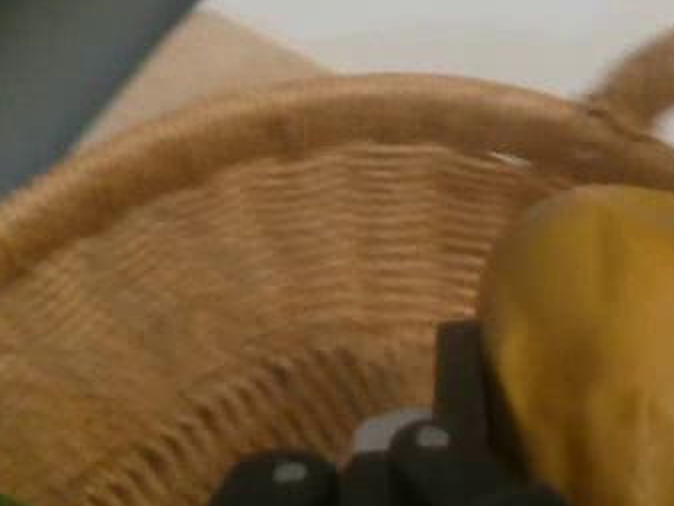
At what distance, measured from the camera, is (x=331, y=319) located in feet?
1.084

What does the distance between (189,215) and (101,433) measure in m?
0.061

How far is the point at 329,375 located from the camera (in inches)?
12.82

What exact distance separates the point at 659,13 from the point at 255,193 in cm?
16.8

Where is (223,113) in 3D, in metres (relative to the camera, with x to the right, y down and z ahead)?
(-0.029, -0.036, 0.310)

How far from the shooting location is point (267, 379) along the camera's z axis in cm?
32.9

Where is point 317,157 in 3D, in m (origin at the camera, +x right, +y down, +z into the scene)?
(-0.005, -0.025, 0.317)

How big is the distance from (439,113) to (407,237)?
0.117ft

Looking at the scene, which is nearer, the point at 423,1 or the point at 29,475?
the point at 29,475

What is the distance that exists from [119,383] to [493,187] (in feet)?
0.362

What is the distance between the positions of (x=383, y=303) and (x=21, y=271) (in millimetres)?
92

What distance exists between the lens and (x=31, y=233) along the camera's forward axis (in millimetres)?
308

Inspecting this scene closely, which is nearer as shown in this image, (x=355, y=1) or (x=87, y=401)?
(x=87, y=401)

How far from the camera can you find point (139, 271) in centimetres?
32.3

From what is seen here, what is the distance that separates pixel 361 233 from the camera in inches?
12.73

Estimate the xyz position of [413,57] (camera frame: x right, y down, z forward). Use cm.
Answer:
(2.5, -6.6, 40.5)

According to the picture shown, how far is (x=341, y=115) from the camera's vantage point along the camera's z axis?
311 mm

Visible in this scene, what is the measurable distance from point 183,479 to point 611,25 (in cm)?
20.6

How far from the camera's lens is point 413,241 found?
1.058 feet

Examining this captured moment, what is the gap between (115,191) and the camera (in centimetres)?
31.2

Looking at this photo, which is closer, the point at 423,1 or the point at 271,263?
the point at 271,263
